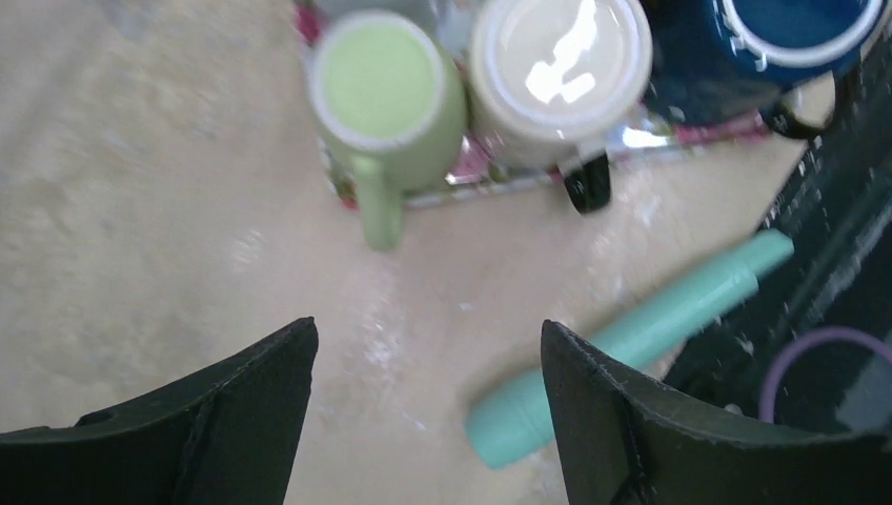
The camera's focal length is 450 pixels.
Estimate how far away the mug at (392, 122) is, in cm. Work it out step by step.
Physical size ≈ 6.7 cm
Edges: (329, 150), (463, 91)
Apparent size = √((463 − 329)² + (150 − 91)²) = 146 px
Distance from the camera = focal length × physical size / apparent size = 450 × 6.7 / 146 = 20.7 cm
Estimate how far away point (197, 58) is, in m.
0.29
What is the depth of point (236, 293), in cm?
30.2
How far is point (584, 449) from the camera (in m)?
0.10
